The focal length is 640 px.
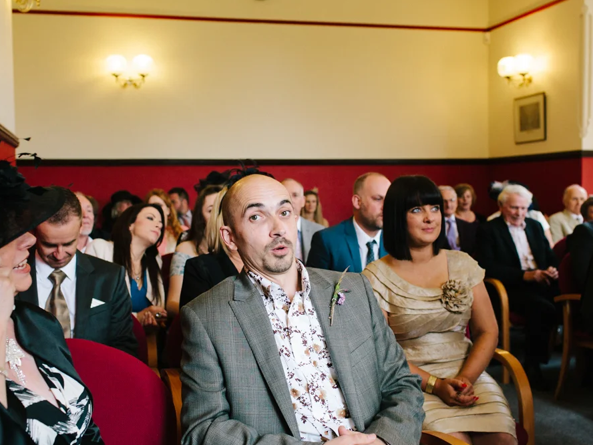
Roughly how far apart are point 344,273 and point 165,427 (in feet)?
2.32

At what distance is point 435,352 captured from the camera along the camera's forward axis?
8.40ft

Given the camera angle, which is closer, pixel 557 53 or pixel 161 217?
pixel 161 217

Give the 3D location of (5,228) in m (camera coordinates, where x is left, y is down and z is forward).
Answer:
(0.59, 0.01, 1.29)

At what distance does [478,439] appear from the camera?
2.34 m

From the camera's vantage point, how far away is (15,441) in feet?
4.01

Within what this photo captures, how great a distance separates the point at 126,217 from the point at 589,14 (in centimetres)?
611

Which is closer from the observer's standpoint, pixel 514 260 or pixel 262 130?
pixel 514 260

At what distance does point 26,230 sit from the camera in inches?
51.6

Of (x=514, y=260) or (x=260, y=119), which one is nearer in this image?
(x=514, y=260)

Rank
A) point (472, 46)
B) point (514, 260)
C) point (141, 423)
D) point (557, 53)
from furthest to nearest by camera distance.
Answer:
point (472, 46), point (557, 53), point (514, 260), point (141, 423)

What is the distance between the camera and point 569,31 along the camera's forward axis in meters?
7.75

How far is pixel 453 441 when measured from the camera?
1873 mm

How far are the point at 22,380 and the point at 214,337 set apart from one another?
21.2 inches

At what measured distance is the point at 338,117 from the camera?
9.10 m

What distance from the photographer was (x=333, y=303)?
6.34 ft

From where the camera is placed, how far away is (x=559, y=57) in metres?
7.96

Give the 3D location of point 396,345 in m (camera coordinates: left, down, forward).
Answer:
(-0.32, 0.39, 2.05)

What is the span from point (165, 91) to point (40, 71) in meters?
1.60

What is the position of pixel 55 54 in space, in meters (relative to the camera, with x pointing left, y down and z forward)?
(3.09, -2.16, 8.26)

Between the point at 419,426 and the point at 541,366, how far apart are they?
362 cm

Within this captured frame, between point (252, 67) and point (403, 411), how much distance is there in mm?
7462

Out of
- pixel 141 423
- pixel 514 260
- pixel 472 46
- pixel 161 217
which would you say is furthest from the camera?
pixel 472 46
